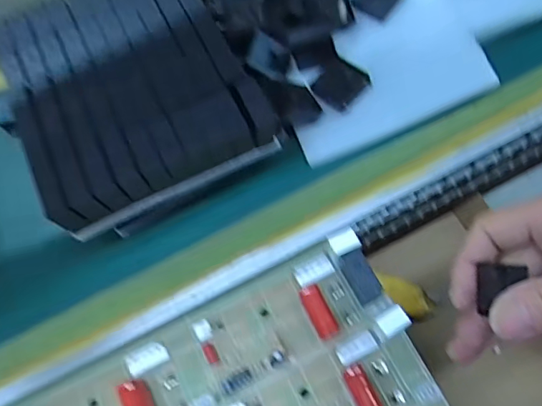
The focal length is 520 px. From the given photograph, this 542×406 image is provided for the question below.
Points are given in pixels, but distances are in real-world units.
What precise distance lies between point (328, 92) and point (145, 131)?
108 mm

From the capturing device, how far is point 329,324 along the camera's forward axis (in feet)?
0.816

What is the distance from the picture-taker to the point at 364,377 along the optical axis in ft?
0.786

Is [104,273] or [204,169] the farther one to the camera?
[104,273]

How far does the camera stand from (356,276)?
0.253m

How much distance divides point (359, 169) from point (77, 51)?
157mm

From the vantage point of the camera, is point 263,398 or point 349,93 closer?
point 263,398

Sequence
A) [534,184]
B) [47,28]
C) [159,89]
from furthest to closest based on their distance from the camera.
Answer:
[534,184]
[47,28]
[159,89]

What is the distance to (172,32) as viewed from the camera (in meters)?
0.262

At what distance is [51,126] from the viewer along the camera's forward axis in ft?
0.807

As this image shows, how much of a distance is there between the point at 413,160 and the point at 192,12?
0.460 ft

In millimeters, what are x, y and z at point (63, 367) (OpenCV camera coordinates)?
(-106, 84, 269)

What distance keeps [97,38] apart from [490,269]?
226mm

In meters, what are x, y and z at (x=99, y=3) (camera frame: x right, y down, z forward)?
(-0.089, -0.104, 0.276)

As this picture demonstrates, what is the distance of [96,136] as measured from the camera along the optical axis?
0.241 meters

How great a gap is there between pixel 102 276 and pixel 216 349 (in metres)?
0.072

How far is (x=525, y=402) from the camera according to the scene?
349 millimetres

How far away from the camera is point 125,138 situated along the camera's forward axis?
0.785 feet

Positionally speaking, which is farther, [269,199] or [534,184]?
[534,184]

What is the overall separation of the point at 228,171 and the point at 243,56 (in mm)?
80

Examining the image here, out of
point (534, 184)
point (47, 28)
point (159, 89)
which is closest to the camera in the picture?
point (159, 89)

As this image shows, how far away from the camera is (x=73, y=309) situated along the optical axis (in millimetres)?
272

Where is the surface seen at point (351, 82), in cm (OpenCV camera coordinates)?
(4.5, -6.8, 28.9)
